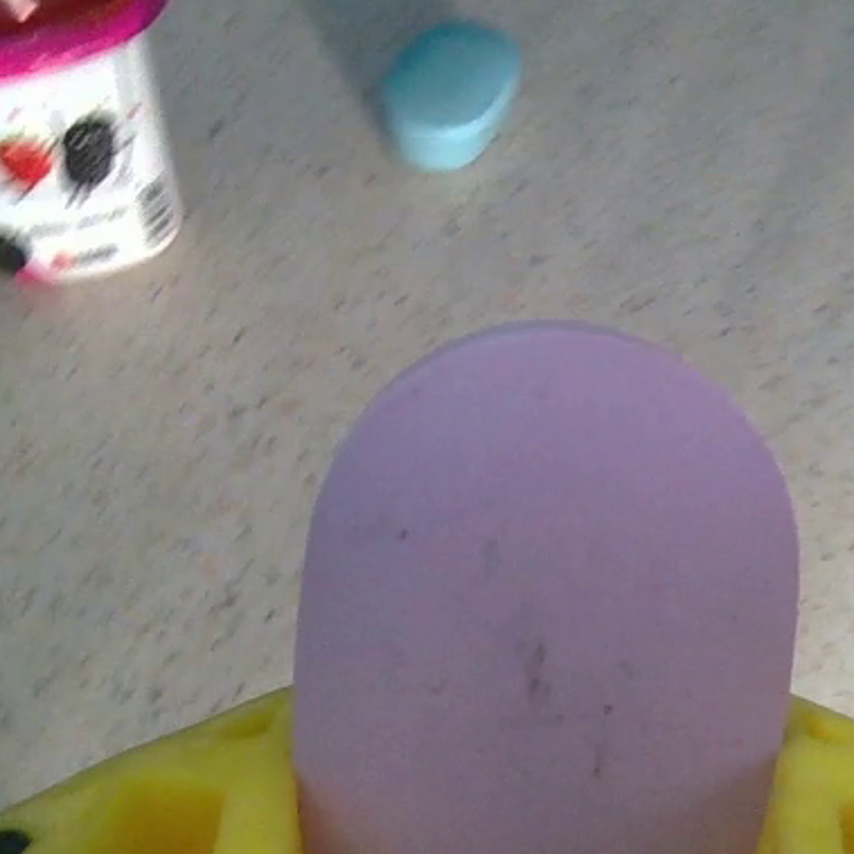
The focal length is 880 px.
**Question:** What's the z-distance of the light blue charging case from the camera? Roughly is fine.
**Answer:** It's 0.30 meters away.

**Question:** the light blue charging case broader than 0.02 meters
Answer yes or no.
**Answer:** Yes

